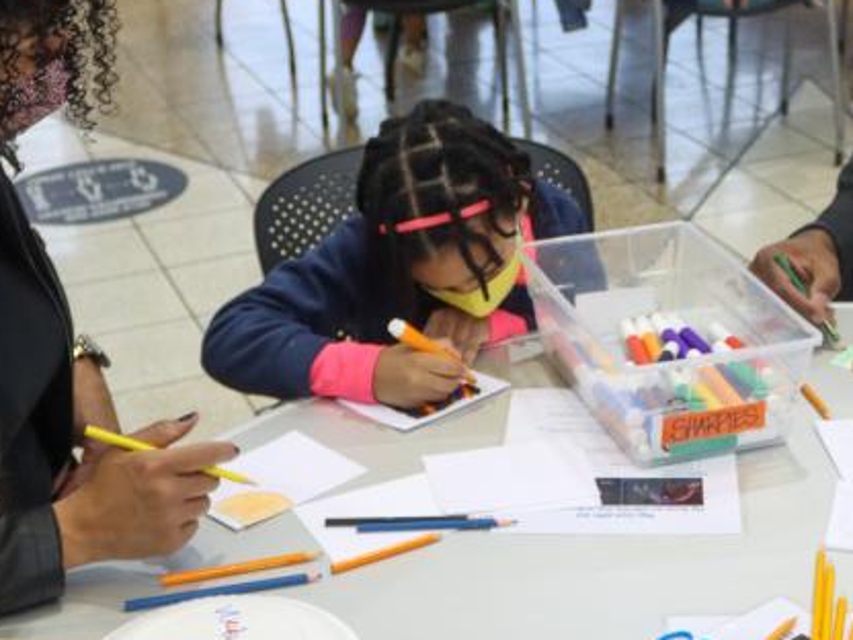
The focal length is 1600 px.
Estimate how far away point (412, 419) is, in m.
1.88
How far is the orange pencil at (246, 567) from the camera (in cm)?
157.5
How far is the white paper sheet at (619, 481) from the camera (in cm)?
169.3
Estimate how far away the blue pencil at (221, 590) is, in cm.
154.2
